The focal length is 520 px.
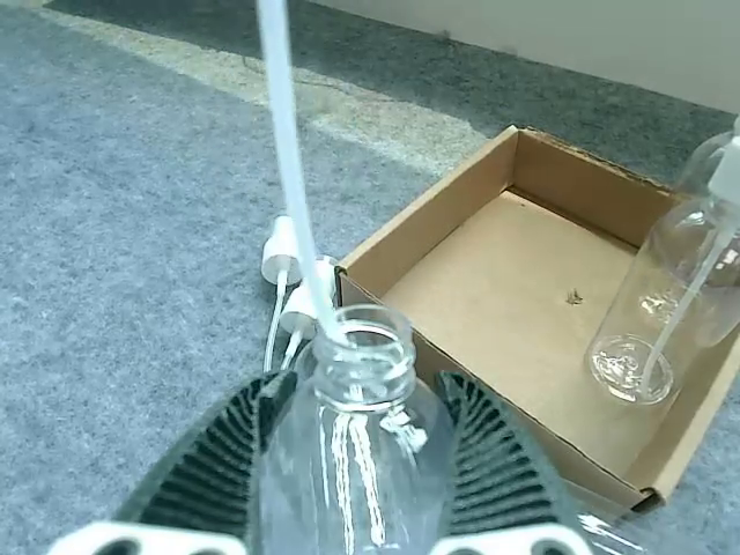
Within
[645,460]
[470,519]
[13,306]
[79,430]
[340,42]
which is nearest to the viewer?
[470,519]

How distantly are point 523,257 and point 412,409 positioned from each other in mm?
205

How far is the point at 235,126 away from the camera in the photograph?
0.381 metres

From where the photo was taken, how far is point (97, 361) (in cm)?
25.4

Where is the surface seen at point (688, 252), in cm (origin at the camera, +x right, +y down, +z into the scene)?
(10.9, -0.9, 18.8)

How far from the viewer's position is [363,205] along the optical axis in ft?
1.066

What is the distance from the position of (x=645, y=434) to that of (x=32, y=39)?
57.9cm

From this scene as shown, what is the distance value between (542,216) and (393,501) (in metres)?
0.247

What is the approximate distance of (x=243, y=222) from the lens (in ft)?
1.035

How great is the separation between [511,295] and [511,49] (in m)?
0.268

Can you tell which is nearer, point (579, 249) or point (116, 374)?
point (116, 374)

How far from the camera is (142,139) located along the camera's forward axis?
37.2 centimetres

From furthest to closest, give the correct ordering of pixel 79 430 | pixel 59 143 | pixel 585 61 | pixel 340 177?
pixel 585 61 → pixel 59 143 → pixel 340 177 → pixel 79 430

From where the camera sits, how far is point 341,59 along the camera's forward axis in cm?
44.3

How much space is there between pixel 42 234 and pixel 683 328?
1.119 feet

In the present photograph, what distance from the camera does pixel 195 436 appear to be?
9.3cm

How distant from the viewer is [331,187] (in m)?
0.336

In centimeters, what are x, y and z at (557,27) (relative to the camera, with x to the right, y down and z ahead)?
(13.8, -19.9, 41.4)

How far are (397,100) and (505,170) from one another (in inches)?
5.09

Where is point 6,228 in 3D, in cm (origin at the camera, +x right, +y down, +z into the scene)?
(-22.8, -3.0, 31.5)

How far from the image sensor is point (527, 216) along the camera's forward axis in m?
0.312

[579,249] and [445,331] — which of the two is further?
[579,249]

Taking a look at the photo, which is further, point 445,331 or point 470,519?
point 445,331
